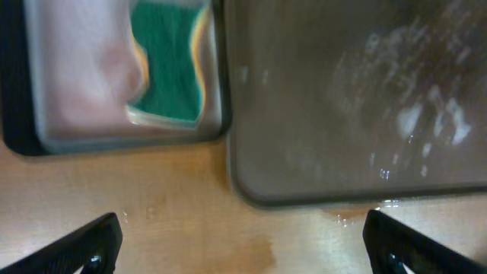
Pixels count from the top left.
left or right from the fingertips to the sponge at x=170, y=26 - left
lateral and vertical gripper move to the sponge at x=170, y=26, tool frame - 6.7 centimetres left, 6.5 centimetres up
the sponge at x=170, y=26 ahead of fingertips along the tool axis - 17.3 centimetres
